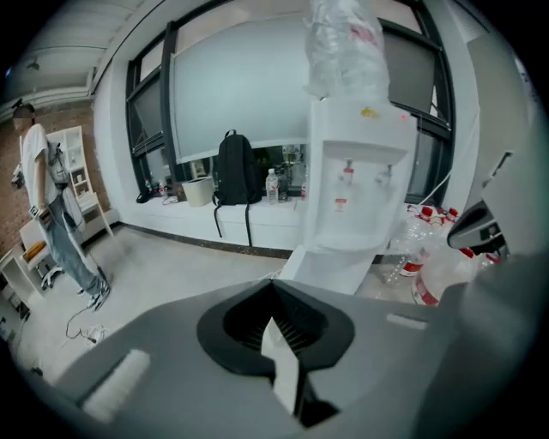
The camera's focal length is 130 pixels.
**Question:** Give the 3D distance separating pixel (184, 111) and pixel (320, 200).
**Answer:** 151.7 centimeters

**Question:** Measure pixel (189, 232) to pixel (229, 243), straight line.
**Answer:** 43.4 centimeters

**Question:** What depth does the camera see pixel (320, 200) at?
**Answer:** 34.5 centimeters

